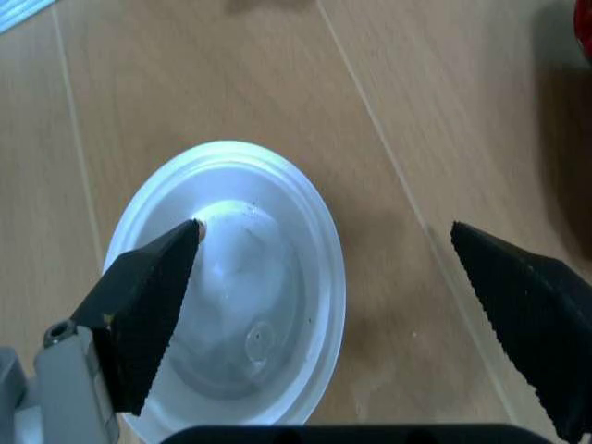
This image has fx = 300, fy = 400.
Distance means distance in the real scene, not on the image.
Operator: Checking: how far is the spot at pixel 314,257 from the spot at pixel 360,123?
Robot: 2 inches.
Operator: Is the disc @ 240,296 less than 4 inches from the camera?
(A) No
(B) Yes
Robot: A
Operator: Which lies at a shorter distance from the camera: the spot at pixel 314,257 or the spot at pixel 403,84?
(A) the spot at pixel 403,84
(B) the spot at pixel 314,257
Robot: B
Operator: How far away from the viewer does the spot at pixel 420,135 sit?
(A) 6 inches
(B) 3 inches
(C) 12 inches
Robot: A
